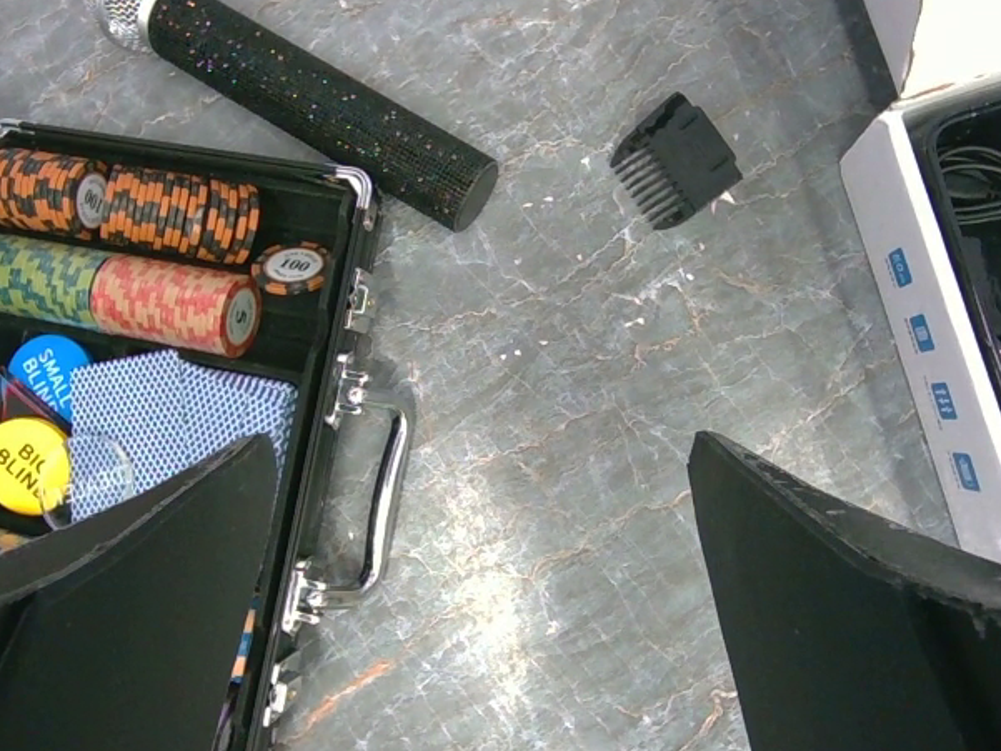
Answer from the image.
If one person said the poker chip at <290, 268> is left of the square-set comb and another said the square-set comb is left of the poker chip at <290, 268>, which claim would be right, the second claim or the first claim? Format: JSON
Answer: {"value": "the first claim"}
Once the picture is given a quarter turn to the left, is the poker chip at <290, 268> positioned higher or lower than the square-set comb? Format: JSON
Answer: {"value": "lower"}
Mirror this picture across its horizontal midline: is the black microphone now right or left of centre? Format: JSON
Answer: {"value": "left"}
